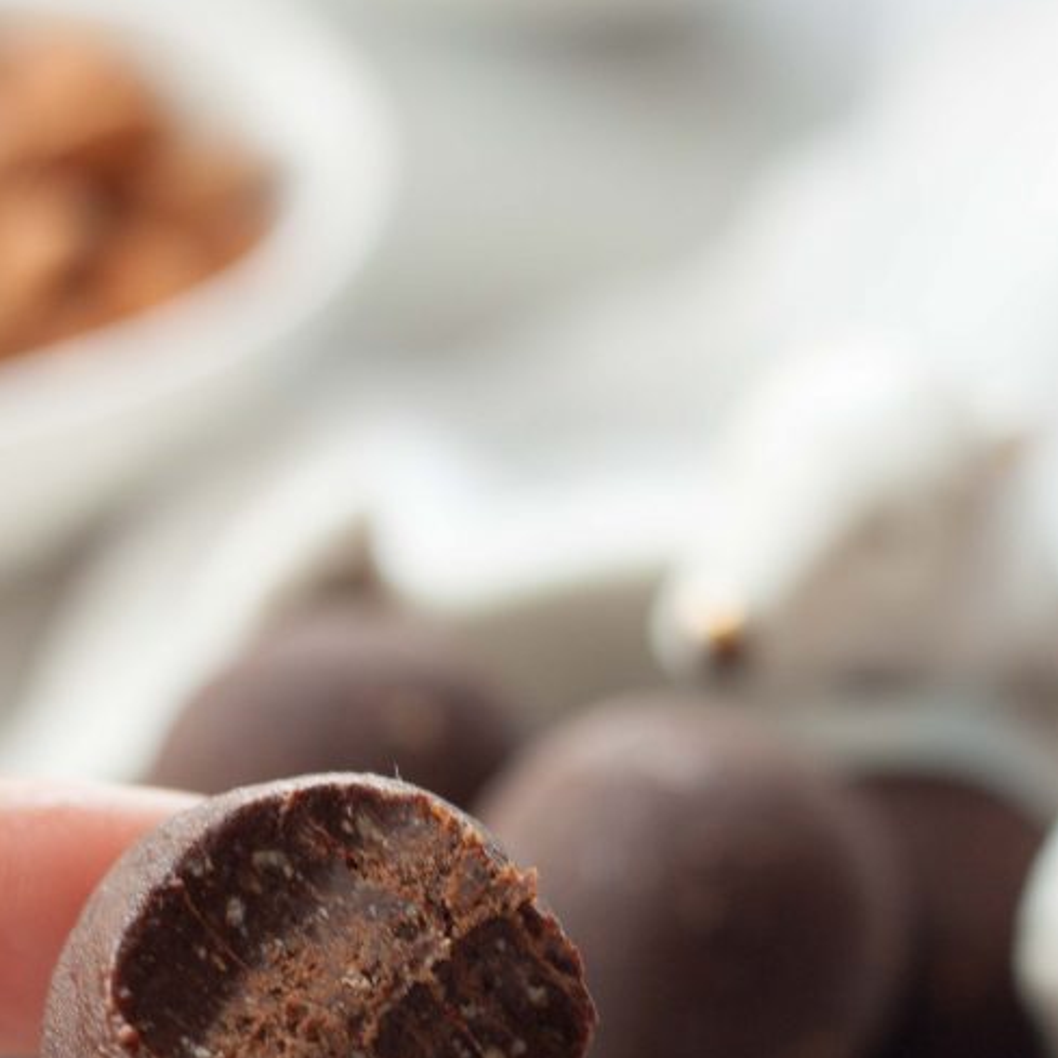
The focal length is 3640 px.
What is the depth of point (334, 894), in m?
0.17
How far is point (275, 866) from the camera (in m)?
0.17
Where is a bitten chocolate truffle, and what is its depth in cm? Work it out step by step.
Location: (321, 1004)
Endpoints: (55, 976), (587, 1030)
Size in pixels = √((587 − 55)² + (1030 − 976)²) = 535 px
True size ≈ 2.5 cm
Depth = focal length × true size ÷ size in pixels = 3640 × 2.5 ÷ 535 = 17.0 cm
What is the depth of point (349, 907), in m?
0.17
